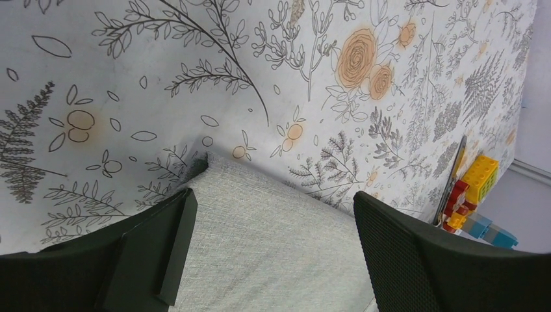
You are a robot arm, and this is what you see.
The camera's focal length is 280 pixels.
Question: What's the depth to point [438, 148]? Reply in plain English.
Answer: From where the picture was taken, point [438, 148] is about 0.369 m away.

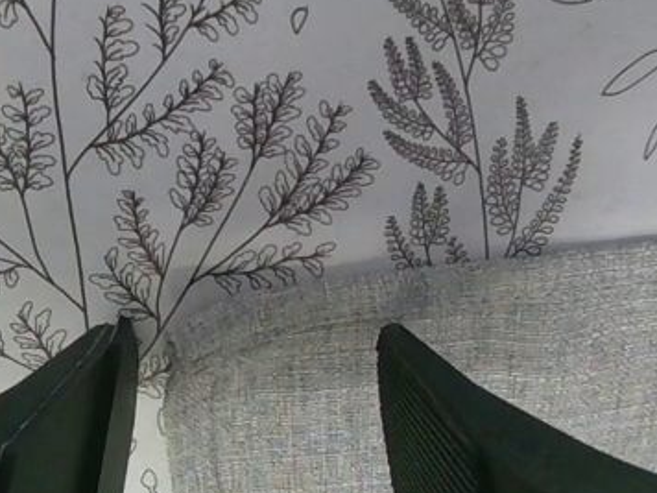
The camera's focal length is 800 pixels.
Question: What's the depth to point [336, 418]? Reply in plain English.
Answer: From where the picture was taken, point [336, 418] is about 0.164 m away.

